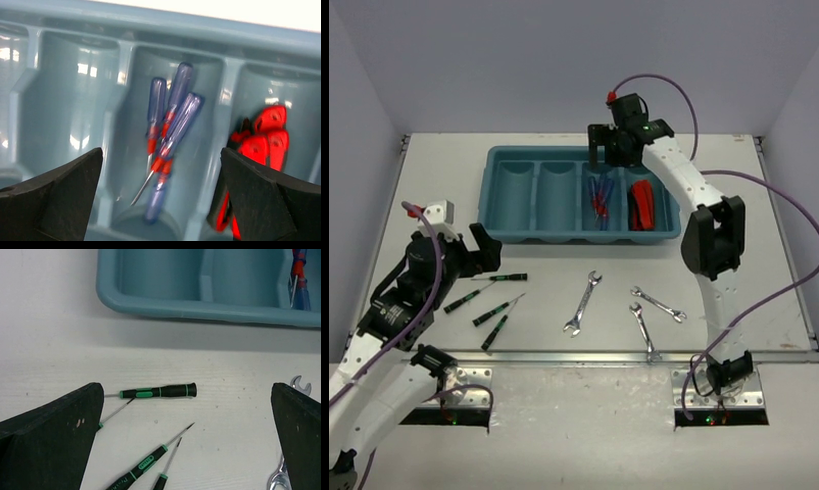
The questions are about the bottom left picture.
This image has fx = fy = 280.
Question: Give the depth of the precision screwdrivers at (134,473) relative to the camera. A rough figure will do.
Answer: 32 cm

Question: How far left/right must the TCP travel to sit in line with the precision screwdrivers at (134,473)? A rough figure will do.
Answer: 7 cm to the left

